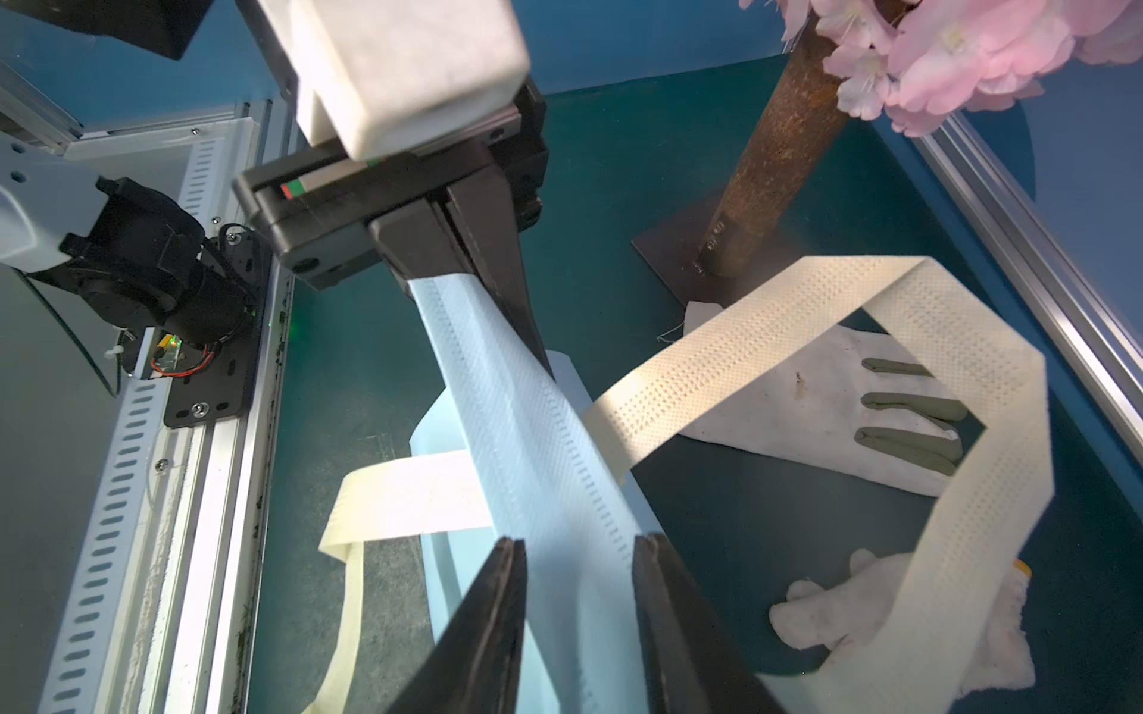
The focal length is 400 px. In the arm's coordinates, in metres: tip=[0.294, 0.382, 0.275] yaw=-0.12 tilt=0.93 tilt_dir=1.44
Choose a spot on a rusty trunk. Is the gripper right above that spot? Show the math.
Rusty trunk: pixel (767, 161)
Spot straight below the gripper: (574, 562)
Offset right in the picture: about 0.144 m
Offset up in the picture: about 0.246 m
Picture right, in the arm's axes = (cos(yaw), sin(yaw)) = (cos(-0.12), sin(-0.12)) = (0.993, -0.120)
Picture up, in the arm's axes = (-sin(yaw), cos(yaw)) = (0.120, 0.993)
Move = offset right * picture right + offset up * picture up = 0.144 * (0.993, -0.120) + 0.246 * (0.120, 0.993) = (0.173, 0.227) m
Target = tip + move = (0.294, 0.382) + (0.173, 0.227) = (0.467, 0.609) m
Distance to move = sqrt(0.173^2 + 0.227^2) = 0.285 m
Lined up (within 0.02 m)? 0.285 >= 0.02, so no
